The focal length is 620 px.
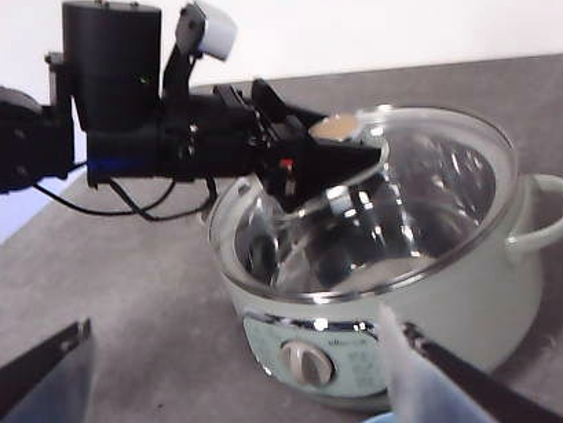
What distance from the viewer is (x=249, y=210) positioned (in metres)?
0.546

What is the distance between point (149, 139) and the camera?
0.386m

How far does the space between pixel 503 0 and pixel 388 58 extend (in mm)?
184

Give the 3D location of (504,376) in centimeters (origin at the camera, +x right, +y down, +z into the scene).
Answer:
(16.5, 12.3, 47.4)

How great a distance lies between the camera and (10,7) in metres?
1.220

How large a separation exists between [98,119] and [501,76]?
607mm

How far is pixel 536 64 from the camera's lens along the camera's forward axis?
81.4 cm

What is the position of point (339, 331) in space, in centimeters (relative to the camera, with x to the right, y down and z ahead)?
(3.7, 7.8, 40.6)

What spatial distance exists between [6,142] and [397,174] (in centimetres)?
33.2

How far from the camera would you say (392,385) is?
0.125 metres

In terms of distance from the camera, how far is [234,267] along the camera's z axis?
47.3 centimetres

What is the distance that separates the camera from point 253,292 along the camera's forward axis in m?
0.437

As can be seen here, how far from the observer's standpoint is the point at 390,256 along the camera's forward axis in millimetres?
582

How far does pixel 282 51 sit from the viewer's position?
40.17 inches

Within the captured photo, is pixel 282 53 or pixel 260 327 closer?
pixel 260 327

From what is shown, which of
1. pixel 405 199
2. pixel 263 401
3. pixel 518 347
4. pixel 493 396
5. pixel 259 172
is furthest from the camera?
pixel 405 199

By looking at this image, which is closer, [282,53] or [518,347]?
[518,347]

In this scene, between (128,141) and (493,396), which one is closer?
(493,396)

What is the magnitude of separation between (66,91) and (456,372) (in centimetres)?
31.2

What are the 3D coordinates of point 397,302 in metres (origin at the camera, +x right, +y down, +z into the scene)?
(0.072, 0.057, 0.394)

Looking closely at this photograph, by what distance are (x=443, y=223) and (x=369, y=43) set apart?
46.5 cm

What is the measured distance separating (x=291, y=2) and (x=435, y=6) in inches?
8.58

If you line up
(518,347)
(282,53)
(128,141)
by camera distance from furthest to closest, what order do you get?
(282,53) → (518,347) → (128,141)
